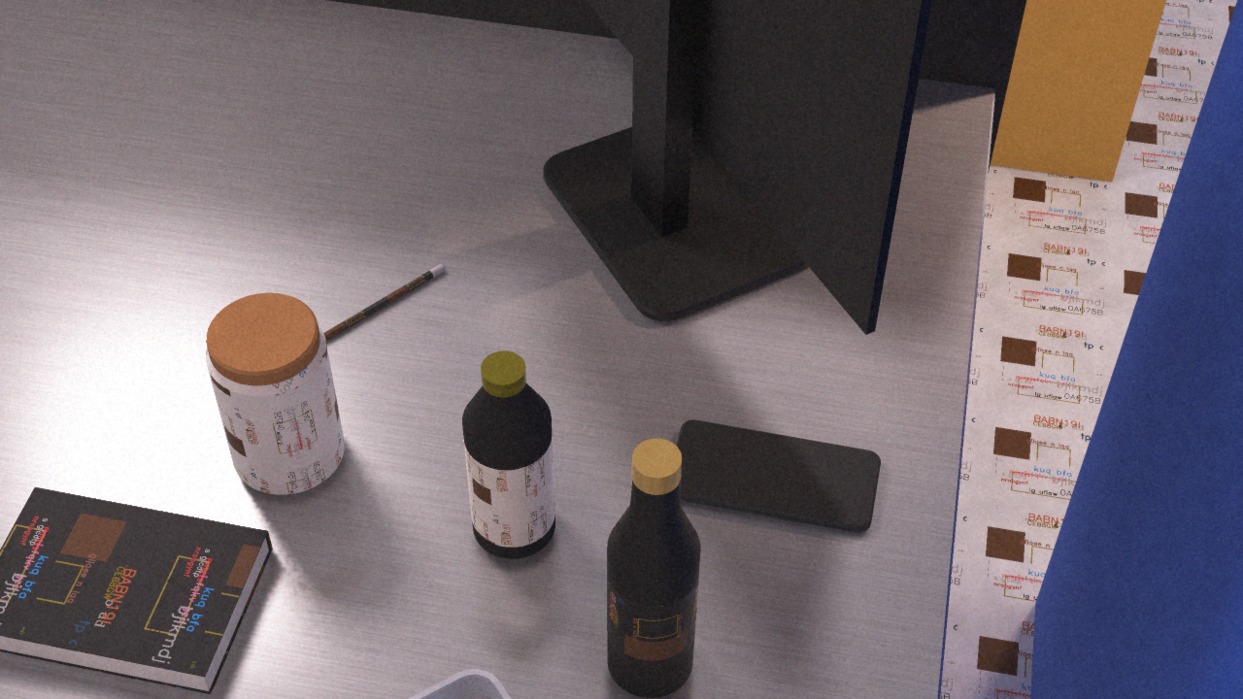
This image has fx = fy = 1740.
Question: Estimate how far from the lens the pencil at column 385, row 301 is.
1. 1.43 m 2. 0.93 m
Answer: 1. 1.43 m

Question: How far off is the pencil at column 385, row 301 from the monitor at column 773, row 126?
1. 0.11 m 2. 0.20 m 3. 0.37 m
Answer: 3. 0.37 m

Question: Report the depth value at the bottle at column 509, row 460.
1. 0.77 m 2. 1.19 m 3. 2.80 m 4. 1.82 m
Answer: 2. 1.19 m

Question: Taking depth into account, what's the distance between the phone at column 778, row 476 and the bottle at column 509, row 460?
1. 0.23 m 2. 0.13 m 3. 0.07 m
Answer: 1. 0.23 m

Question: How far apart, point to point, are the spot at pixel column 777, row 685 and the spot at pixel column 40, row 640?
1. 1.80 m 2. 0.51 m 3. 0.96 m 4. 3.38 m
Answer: 2. 0.51 m

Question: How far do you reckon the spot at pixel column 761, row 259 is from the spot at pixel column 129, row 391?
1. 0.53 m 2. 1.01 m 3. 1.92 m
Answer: 1. 0.53 m

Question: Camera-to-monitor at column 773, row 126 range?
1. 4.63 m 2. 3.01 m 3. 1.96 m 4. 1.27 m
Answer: 4. 1.27 m

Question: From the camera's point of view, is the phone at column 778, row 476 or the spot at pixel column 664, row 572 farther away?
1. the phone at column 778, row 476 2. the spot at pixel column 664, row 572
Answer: 1. the phone at column 778, row 476

